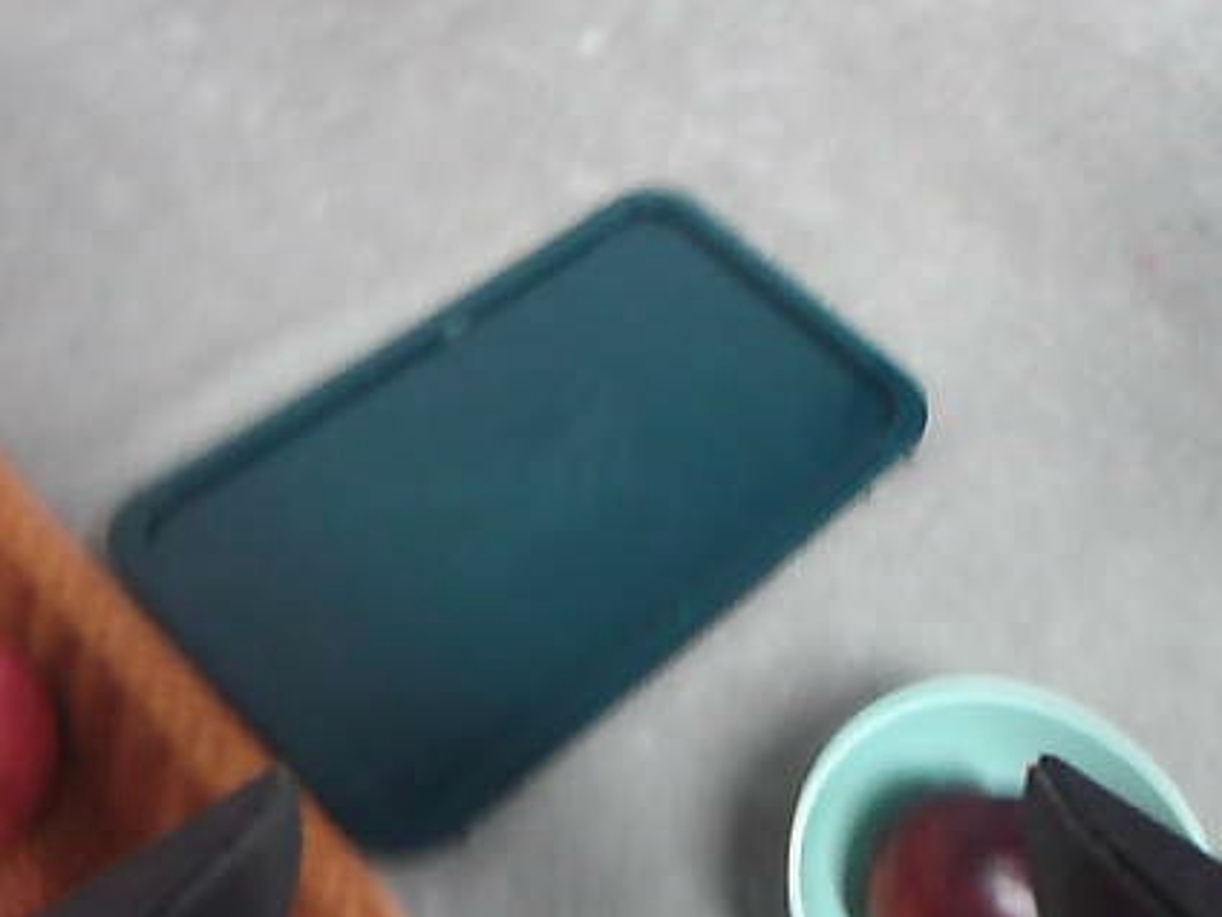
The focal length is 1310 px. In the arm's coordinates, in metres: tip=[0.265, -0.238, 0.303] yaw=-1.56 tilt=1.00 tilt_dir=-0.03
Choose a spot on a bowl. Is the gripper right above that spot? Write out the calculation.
Bowl: pixel (863, 901)
Spot straight below the gripper: below the image
Gap right in the image ≈ 0.075 m
Gap up in the image ≈ 0.086 m
Image right, in the arm's axes = (cos(yaw), sin(yaw)) = (cos(-1.56), sin(-1.56)) = (0.011, -1.000)
Image up, in the arm's axes = (-sin(yaw), cos(yaw)) = (1.000, 0.011)
Move = gap right × image right + gap up × image up = 0.075 × (0.011, -1.000) + 0.086 × (1.000, 0.011) = (0.087, -0.074) m
New position = tip + move = (0.265, -0.238) + (0.087, -0.074) = (0.352, -0.312) m
Distance to move = √(0.087² + (-0.074)²) = 0.114 m
Lined up (within 0.02 m)? 0.114 ≥ 0.02, so no
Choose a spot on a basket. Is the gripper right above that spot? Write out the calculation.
Basket: pixel (159, 748)
Spot straight below the gripper: below the image
Gap right in the image ≈ -0.122 m
Gap up in the image ≈ 0.102 m
Image right, in the arm's axes = (cos(yaw), sin(yaw)) = (cos(-1.56), sin(-1.56)) = (0.011, -1.000)
Image up, in the arm's axes = (-sin(yaw), cos(yaw)) = (1.000, 0.011)
Move = gap right × image right + gap up × image up = -0.122 × (0.011, -1.000) + 0.102 × (1.000, 0.011) = (0.101, 0.123) m
New position = tip + move = (0.265, -0.238) + (0.101, 0.123) = (0.366, -0.115) m
Distance to move = √(0.101² + 0.123²) = 0.159 m
Lined up (within 0.02 m)? 0.159 ≥ 0.02, so no
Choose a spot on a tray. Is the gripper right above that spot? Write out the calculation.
Tray: pixel (517, 500)
Spot straight below the gripper: below the image
Gap right in the image ≈ -0.038 m
Gap up in the image ≈ 0.221 m
Image right, in the arm's axes = (cos(yaw), sin(yaw)) = (cos(-1.56), sin(-1.56)) = (0.011, -1.000)
Image up, in the arm's axes = (-sin(yaw), cos(yaw)) = (1.000, 0.011)
Move = gap right × image right + gap up × image up = -0.038 × (0.011, -1.000) + 0.221 × (1.000, 0.011) = (0.221, 0.040) m
New position = tip + move = (0.265, -0.238) + (0.221, 0.040) = (0.486, -0.198) m
Distance to move = √(0.221² + 0.040²) = 0.225 m
Lined up (within 0.02 m)? 0.225 ≥ 0.02, so no
